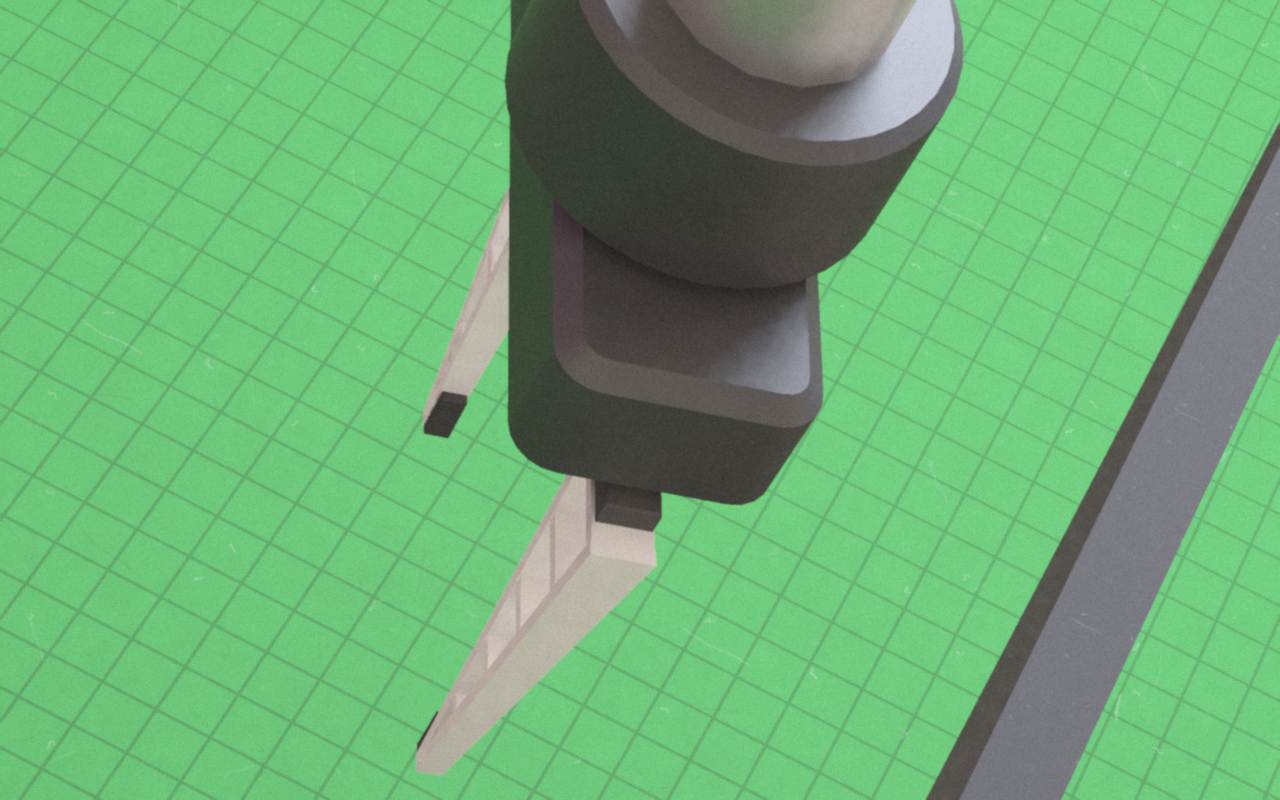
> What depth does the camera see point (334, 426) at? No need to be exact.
Around 2.0 m.
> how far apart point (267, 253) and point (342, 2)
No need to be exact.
Around 0.2 m.
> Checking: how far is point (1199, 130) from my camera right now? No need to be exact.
Around 2.2 m.
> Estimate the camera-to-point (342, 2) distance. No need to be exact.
Around 2.1 m.
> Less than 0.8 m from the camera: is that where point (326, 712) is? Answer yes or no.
No.
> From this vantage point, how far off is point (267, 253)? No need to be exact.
Around 2.0 m.
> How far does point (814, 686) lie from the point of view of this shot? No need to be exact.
Around 1.9 m.
